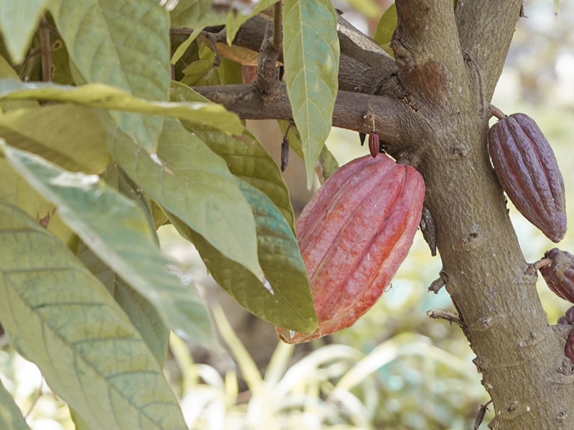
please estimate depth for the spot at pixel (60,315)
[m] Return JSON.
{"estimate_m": 1.27}
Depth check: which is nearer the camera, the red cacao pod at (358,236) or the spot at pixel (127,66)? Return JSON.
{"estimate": "spot at pixel (127,66)"}
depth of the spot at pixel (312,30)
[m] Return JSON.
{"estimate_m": 1.39}
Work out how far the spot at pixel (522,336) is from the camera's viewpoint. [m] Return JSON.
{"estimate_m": 1.59}
